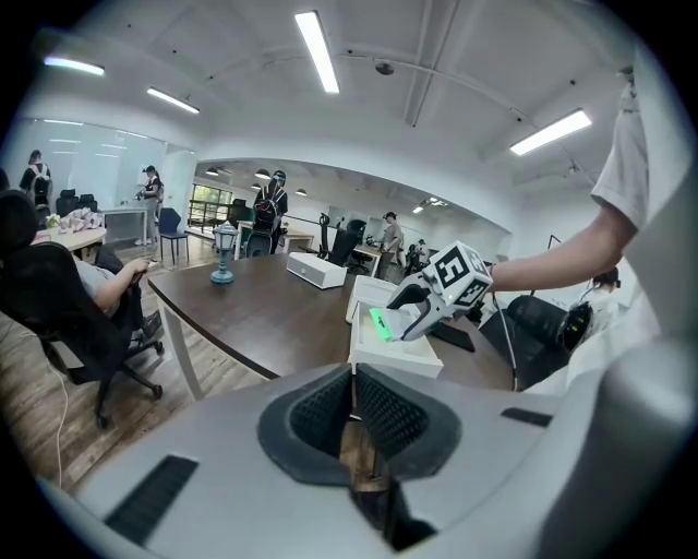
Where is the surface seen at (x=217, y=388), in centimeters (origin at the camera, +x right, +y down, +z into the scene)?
(-78.3, 64.6, 70.8)

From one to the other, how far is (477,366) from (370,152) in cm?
332.2

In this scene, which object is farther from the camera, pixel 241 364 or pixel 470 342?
pixel 470 342

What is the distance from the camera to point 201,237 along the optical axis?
342.7 cm

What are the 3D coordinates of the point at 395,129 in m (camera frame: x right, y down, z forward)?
(0.827, -2.745, 2.342)

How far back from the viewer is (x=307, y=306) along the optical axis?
0.49 metres

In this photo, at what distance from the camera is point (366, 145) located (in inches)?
98.03

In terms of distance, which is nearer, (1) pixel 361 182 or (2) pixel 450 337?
(2) pixel 450 337

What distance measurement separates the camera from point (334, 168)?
2756 mm

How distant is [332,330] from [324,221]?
2.13 metres

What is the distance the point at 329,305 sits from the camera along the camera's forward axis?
1.754ft

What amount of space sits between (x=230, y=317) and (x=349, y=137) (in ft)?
11.30

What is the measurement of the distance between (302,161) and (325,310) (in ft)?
10.88

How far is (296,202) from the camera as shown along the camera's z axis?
4499 mm

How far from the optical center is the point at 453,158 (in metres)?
2.37

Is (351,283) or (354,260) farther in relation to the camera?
(354,260)

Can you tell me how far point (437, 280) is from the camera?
24.7 centimetres

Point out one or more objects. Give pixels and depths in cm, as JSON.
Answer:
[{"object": "container", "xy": [394, 353], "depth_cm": 26.5}, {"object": "package", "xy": [382, 322], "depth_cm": 30.4}]
